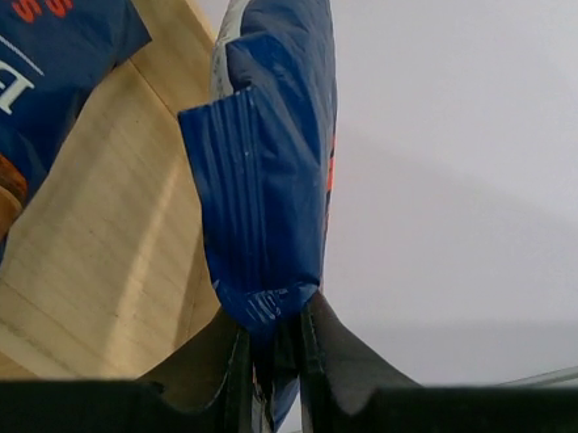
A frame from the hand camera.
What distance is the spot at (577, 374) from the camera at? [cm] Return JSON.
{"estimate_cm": 77}
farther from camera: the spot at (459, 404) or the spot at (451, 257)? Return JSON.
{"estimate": "spot at (451, 257)"}
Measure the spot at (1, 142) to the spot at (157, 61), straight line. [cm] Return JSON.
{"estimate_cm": 15}
